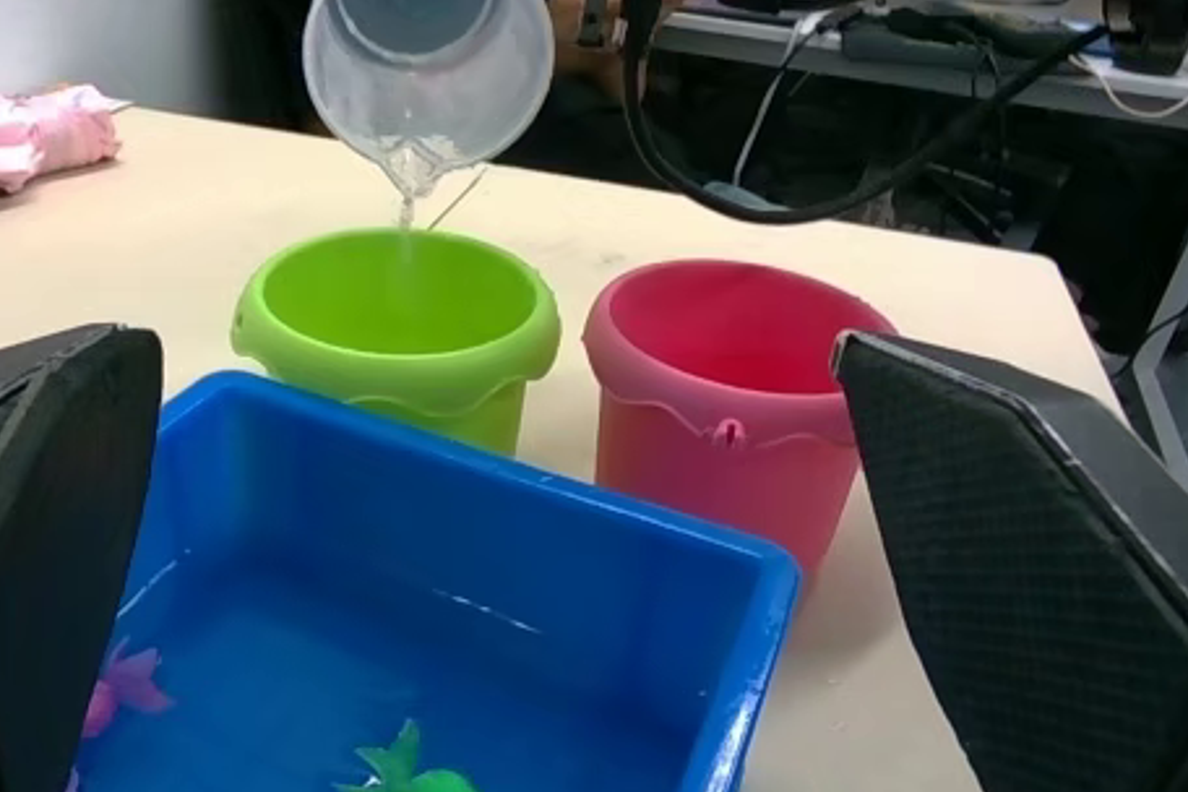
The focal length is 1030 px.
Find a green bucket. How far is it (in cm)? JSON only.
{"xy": [394, 334], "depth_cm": 43.2}
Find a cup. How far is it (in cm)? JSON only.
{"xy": [420, 19], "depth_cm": 42.1}
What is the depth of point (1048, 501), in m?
0.068
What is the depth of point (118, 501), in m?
0.088
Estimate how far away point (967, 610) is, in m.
0.078
